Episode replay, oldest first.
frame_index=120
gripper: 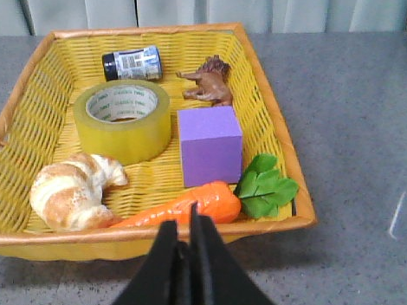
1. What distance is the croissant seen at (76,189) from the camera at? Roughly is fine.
37 cm
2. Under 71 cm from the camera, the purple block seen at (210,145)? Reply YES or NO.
YES
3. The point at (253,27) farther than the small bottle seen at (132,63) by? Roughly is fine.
20 cm
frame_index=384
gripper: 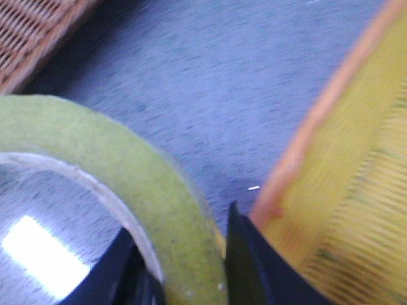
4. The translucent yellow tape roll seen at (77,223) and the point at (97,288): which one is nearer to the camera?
The point at (97,288)
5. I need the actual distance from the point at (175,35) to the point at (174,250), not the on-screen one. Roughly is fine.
29 cm
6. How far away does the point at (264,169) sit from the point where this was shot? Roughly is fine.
33 cm
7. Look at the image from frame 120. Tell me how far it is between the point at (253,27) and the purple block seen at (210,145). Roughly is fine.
43 cm
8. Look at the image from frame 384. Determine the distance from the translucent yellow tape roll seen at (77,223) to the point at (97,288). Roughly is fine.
25 cm
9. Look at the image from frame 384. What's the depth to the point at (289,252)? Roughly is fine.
28 cm
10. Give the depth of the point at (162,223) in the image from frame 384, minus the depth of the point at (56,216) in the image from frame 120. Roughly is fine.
-26 cm
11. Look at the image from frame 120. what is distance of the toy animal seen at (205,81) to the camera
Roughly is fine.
56 cm
